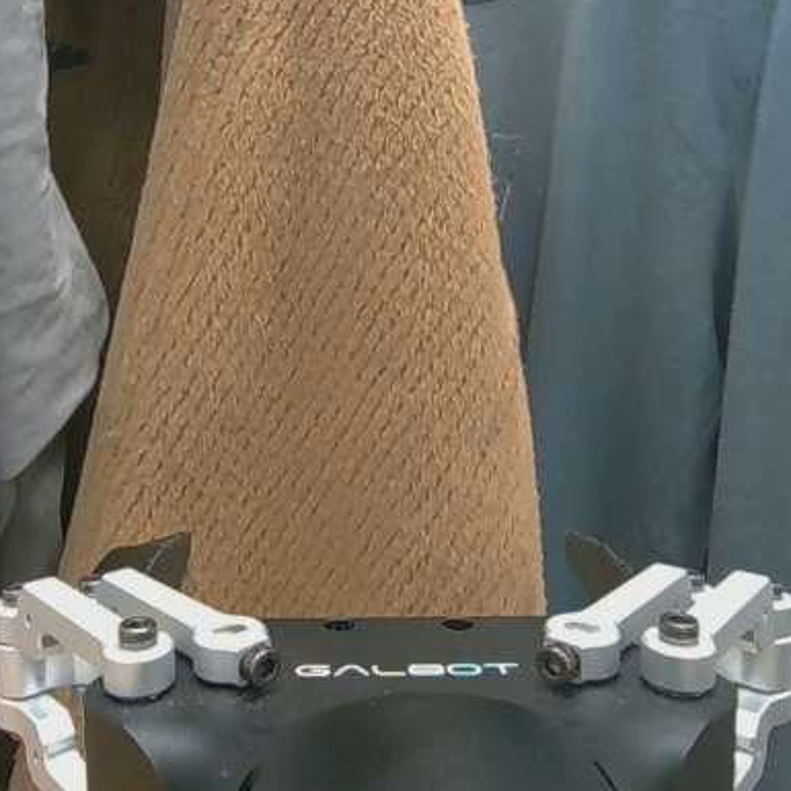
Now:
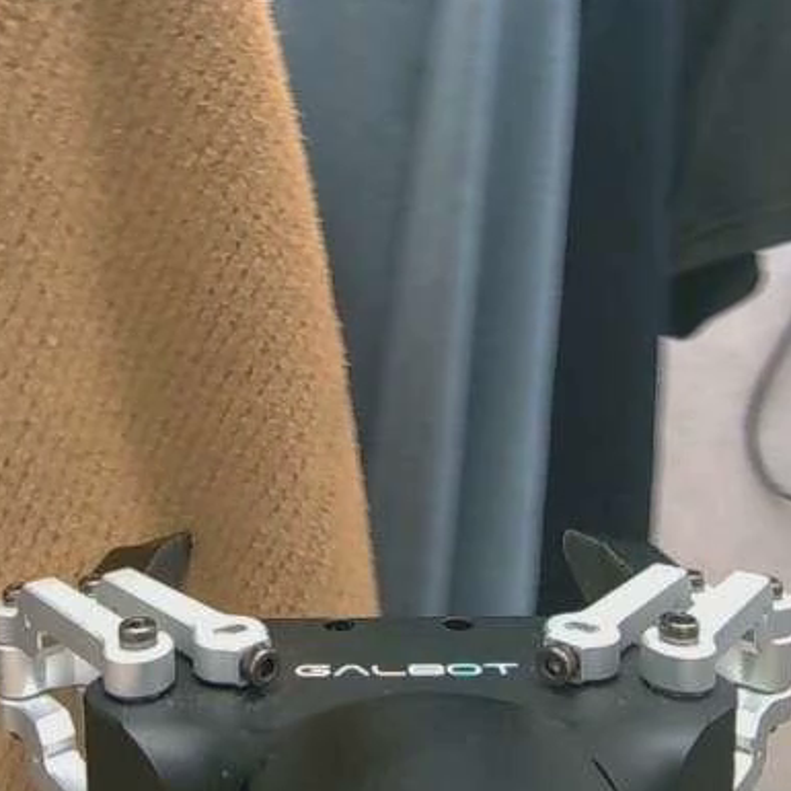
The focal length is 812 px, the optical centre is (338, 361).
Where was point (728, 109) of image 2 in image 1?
out of view
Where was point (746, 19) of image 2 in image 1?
out of view
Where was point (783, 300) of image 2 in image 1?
out of view
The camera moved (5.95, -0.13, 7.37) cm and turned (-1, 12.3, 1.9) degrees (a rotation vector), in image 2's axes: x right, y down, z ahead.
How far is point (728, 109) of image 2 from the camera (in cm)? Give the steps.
Match in image 1: out of view, so can't triangulate
Estimated depth ≈ 43.9 cm
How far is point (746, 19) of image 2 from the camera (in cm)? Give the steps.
Match in image 1: out of view, so can't triangulate
Estimated depth ≈ 43.3 cm
